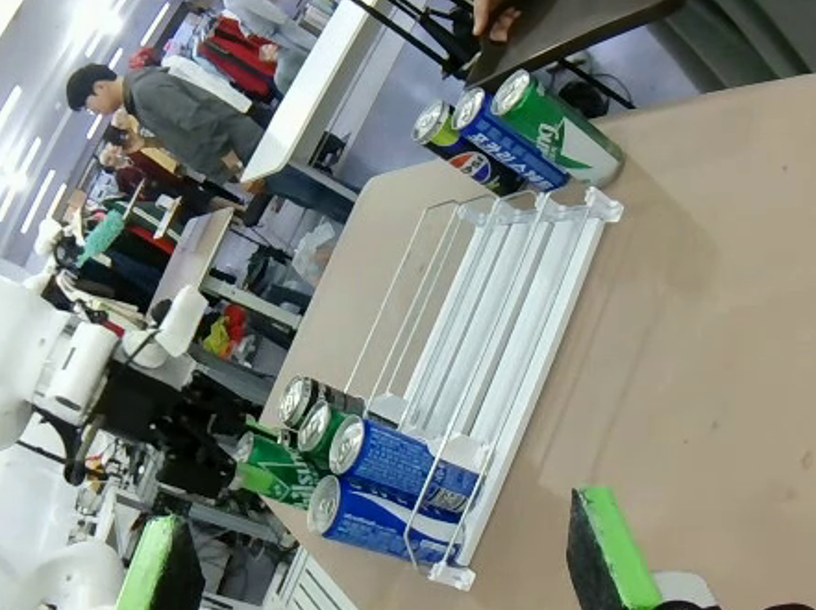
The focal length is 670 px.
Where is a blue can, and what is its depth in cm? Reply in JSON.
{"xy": [478, 126], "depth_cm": 64.1}
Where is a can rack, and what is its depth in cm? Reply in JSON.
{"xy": [494, 268], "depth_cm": 72.7}
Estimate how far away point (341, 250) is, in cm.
117.8
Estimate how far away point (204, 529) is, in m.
3.094
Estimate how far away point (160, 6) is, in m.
4.081
